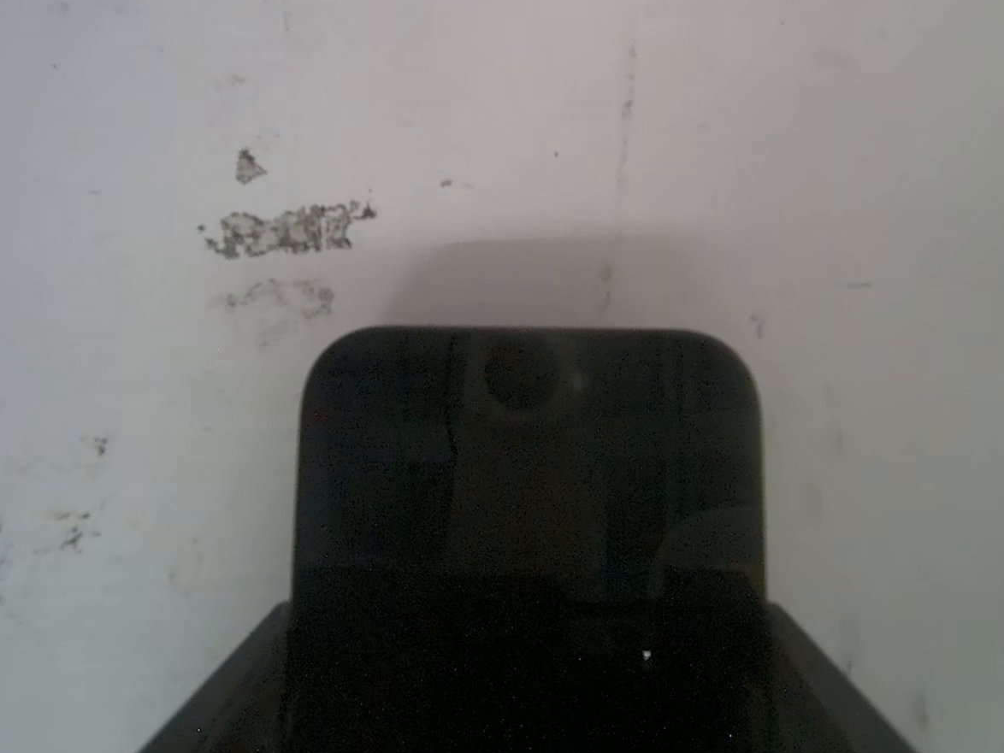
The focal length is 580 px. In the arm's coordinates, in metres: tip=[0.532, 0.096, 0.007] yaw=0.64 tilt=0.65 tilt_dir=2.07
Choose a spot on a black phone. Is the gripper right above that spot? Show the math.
Black phone: at (529, 475)
Going straight down, the gripper lands at: (523, 631)
Error right in the image ≈ 0.000 m
Error up in the image ≈ 0.025 m
Image right, in the arm's axes = (cos(yaw), sin(yaw)) = (cos(0.64), sin(0.64)) = (0.802, 0.597)
Image up, in the arm's axes = (-sin(yaw), cos(yaw)) = (-0.597, 0.802)
Move = error right · image right + error up · image up = 0.000 · (0.802, 0.597) + 0.025 · (-0.597, 0.802) = (-0.015, 0.020) m
New position = tip + move = (0.532, 0.096) + (-0.015, 0.020) = (0.517, 0.116) m
Distance to move = √((-0.015)² + 0.020²) = 0.025 m
Lined up (within 0.02 m)? 0.025 ≥ 0.02, so no
